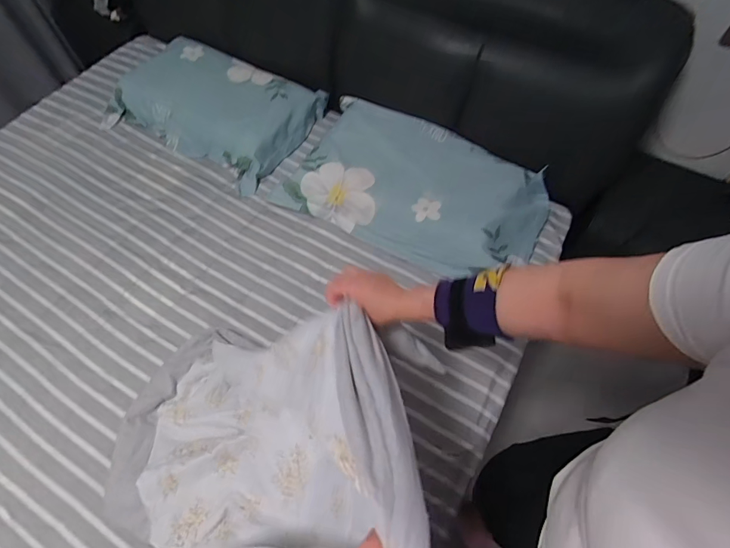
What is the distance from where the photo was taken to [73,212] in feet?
3.992

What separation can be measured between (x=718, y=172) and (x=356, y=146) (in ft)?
3.409

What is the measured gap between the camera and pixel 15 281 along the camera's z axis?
1094 mm

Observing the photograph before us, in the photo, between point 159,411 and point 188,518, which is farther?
point 159,411

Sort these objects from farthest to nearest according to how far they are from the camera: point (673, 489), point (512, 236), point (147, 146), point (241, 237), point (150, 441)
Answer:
point (147, 146) > point (241, 237) > point (512, 236) > point (150, 441) > point (673, 489)

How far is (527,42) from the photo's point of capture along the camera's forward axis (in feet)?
3.456

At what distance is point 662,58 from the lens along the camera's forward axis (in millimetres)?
1016

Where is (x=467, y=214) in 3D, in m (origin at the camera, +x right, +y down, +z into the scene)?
(0.268, -0.157, 1.059)

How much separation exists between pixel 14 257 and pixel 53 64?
1.529m

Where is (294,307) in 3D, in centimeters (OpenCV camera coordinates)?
(-18.2, 8.5, 104.1)

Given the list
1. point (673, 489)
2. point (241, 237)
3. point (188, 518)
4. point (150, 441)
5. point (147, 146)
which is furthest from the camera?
point (147, 146)

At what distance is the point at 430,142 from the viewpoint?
117.8cm

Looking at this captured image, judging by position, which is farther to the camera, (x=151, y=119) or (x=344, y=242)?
(x=151, y=119)

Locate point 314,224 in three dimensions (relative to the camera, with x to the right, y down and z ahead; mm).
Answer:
(-148, -144, 1183)

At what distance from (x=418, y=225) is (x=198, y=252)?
24.20 inches

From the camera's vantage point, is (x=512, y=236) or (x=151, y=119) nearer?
(x=512, y=236)

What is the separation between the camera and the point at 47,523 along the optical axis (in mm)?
813

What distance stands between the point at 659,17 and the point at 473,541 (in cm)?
140.6

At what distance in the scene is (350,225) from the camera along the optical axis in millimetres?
1147

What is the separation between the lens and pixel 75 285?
1.089 meters

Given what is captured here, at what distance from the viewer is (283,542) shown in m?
0.635

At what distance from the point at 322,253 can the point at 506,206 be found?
512mm

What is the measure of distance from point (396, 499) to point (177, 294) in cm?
92.0
